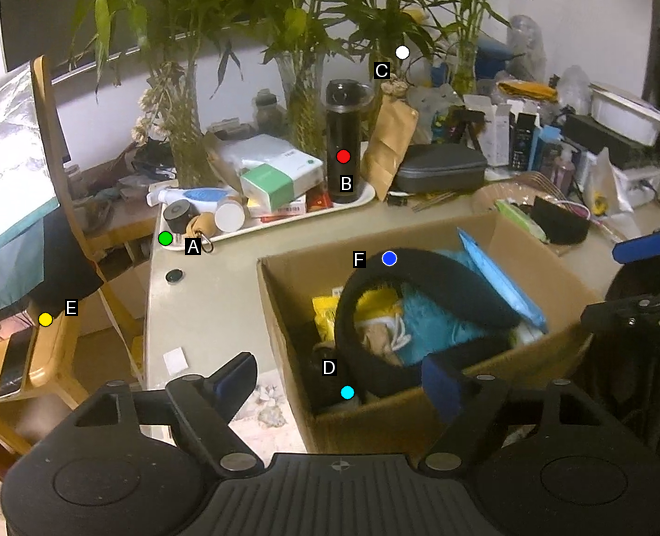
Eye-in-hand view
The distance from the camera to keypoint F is 28.3 centimetres.
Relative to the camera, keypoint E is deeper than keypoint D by 24.2 centimetres.
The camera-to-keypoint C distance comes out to 70.6 centimetres.
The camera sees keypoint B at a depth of 62.4 centimetres.
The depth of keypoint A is 59.9 centimetres.
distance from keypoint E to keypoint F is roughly 64.0 centimetres
